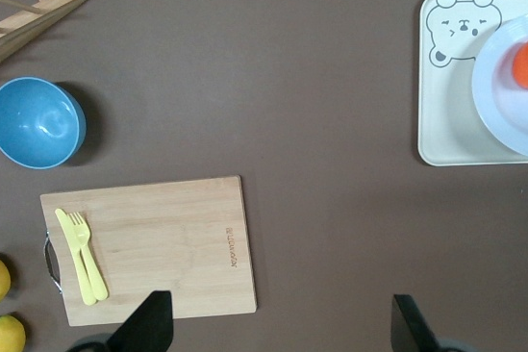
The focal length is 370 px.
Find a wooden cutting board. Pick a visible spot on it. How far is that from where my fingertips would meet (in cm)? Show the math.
Where the fingertips would meet: at (282, 315), depth ≈ 16.4 cm
Wooden cutting board: at (163, 237), depth ≈ 61.8 cm
Forward = object depth - fingertip depth = 61.8 - 16.4 = 45.4 cm
Right of the fingertips ≈ -22.7 cm
Down from the fingertips ≈ 4.2 cm
Total distance = sqrt(forward^2 + right^2 + down^2) = sqrt(45.4^2 + (-22.7)^2 + 4.2^2) = 50.9 cm
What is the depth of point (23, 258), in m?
0.64
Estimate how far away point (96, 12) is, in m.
0.57
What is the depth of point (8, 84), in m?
0.54
